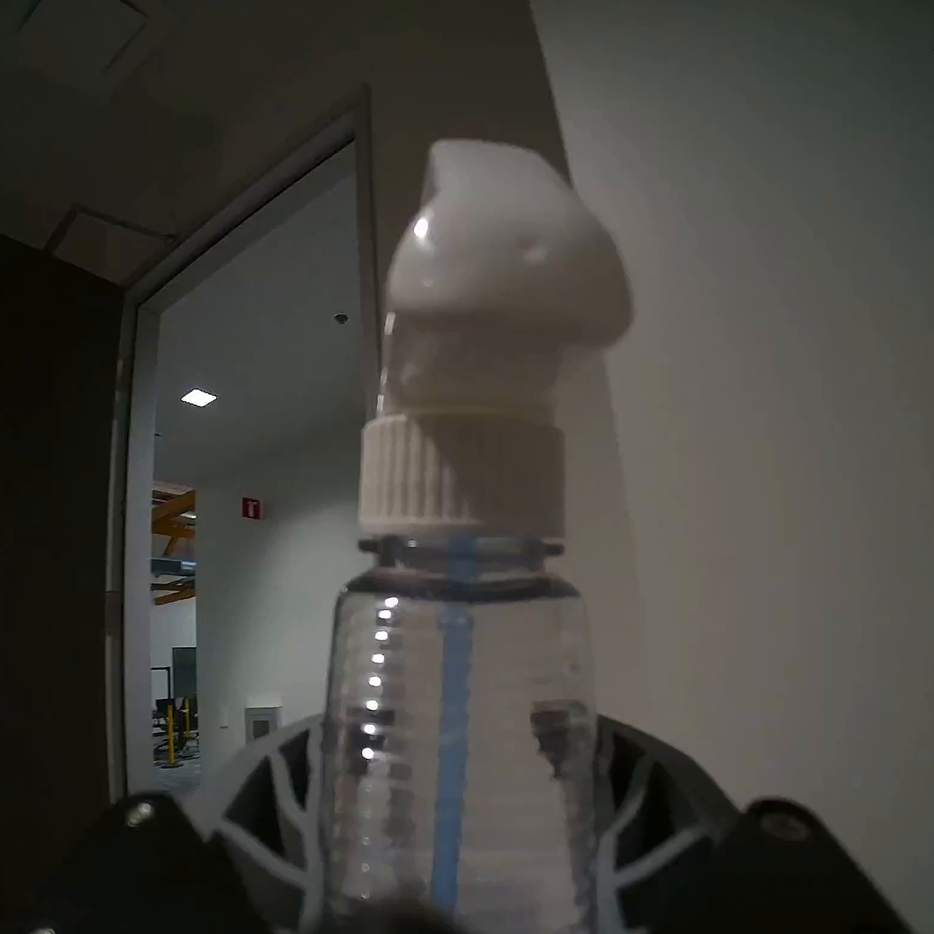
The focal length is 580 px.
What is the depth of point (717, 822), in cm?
7.9
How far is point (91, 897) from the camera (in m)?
0.061
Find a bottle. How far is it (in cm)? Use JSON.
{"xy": [457, 735], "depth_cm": 8.3}
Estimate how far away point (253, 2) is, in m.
1.018
